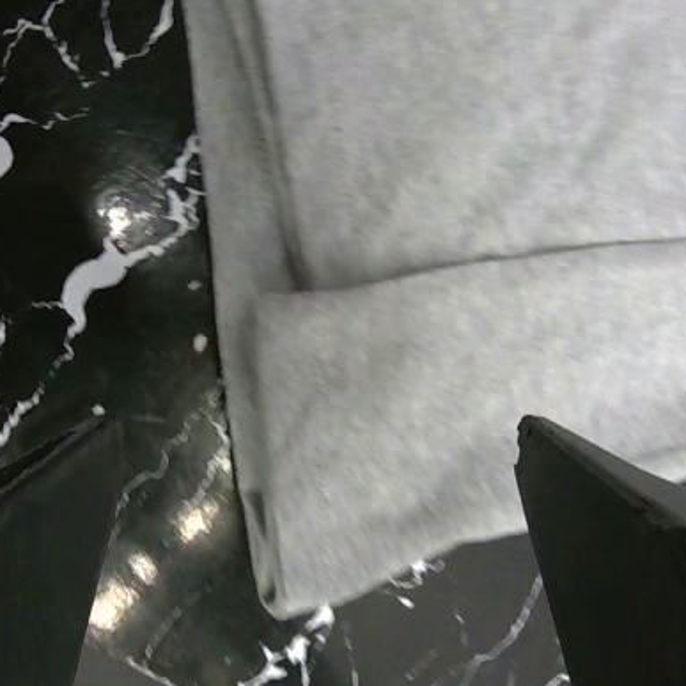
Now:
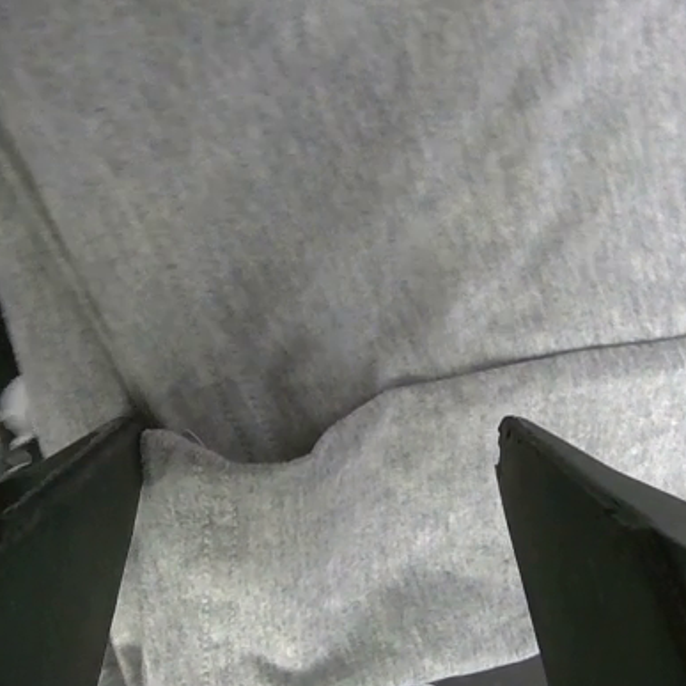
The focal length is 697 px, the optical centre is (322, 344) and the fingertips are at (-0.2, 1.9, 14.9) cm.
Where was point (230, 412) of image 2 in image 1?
[363, 265]
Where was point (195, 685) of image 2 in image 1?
[314, 543]
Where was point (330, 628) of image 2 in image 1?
[415, 478]
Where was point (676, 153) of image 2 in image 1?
[678, 90]
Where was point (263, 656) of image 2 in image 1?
[365, 505]
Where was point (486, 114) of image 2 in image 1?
[556, 40]
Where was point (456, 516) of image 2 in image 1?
[518, 383]
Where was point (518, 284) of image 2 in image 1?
[569, 182]
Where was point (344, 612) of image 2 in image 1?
[428, 464]
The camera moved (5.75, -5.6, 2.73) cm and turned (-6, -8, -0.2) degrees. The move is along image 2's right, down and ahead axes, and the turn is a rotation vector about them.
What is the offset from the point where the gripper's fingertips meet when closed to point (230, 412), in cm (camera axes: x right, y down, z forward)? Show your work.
Same point in image 1: (363, 265)
Lens distortion: small
With the camera's turn undone = (363, 265) rotated by (6, 8, 0.2) degrees = (464, 188)
Parallax in x = 464 − 230 = 234 px
Pixels from centre = 464 − 322 = 142 px
Depth = (focal length × move right − pixels from centre × move ahead) ÷ parallax = (697 × 5.75 − 142 × 2.73) ÷ 234 = (4007.75 − 387.66) ÷ 234 = 3620.09 ÷ 234 = 15.5 cm
Right of the camera = (x − centre x) × depth ÷ focal length = (230 − 322) × 15.5 ÷ 697 = -2.0 cm
Down from the camera = (y − centre y) × depth ÷ focal length = (412 − 344) × 15.5 ÷ 697 = 1.5 cm
Offset = (right, down, depth) − fingertips = (-2.0, 1.5, 15.5) − (-0.2, 1.9, 14.9) = (-1.8, -0.4, 0.6) cm
Would the fingertips close on that exact spot? maybe
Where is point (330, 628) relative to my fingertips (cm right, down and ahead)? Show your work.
Same point in image 1: (415, 478)
Lens distortion: small
With the camera's turn undone = (415, 478) rotated by (6, 8, 0.2) degrees = (514, 407)
Parallax in y = 407 − 628 = -221 px
Pixels from centre = 407 − 344 = 63 px
Depth = (focal length × move down − pixels from centre × move ahead) ÷ parallax = (697 × (-5.6) − 63 × 2.73) ÷ (-221) = (-3903.2 − 171.99) ÷ (-221) = -4075.19 ÷ (-221) = 18.4 cm
Right of the camera = (x − centre x) × depth ÷ focal length = (330 − 322) × 18.4 ÷ 697 = 0.2 cm
Down from the camera = (y − centre y) × depth ÷ focal length = (628 − 344) × 18.4 ÷ 697 = 7.5 cm
Offset = (right, down, depth) − fingertips = (0.2, 7.5, 18.4) − (-0.2, 1.9, 14.9) = (0.4, 5.6, 3.5) cm
Would the fingertips close on that exact spot? no
